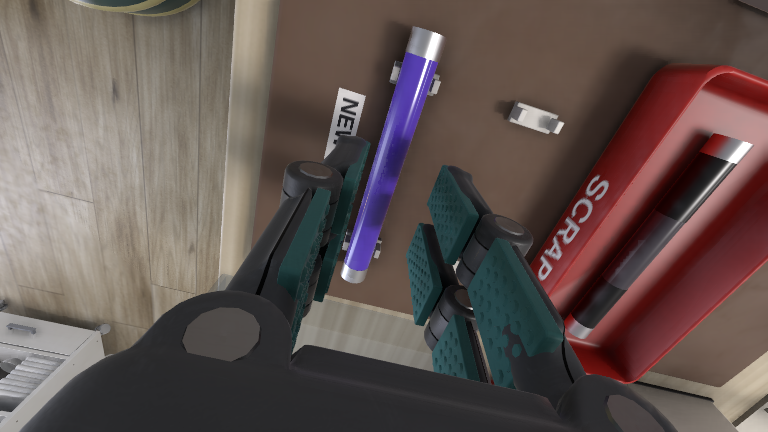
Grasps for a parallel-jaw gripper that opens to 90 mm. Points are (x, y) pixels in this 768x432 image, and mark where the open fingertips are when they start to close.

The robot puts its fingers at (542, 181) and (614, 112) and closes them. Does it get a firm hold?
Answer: No

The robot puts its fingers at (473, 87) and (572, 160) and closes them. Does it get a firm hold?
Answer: Yes

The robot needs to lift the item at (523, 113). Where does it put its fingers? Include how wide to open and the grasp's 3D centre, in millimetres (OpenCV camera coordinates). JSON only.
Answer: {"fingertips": [[488, 158], [582, 72]], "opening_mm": 58, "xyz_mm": [77, -51, 162]}

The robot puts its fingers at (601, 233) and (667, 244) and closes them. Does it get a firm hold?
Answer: Yes

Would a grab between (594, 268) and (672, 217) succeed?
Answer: No

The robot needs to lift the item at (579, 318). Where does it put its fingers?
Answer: [[564, 266], [644, 289]]

